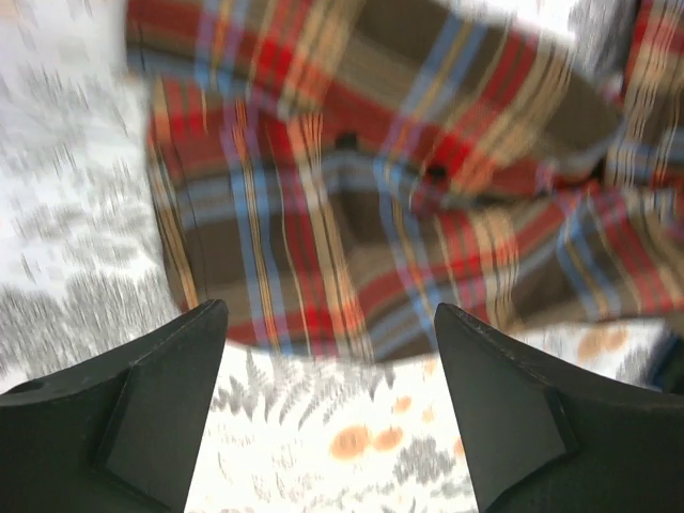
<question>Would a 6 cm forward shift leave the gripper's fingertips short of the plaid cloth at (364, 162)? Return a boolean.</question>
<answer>True</answer>
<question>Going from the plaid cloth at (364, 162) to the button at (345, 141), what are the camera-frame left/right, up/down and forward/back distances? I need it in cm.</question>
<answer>Left: 1.2 cm, up: 1.0 cm, back: 1.0 cm</answer>
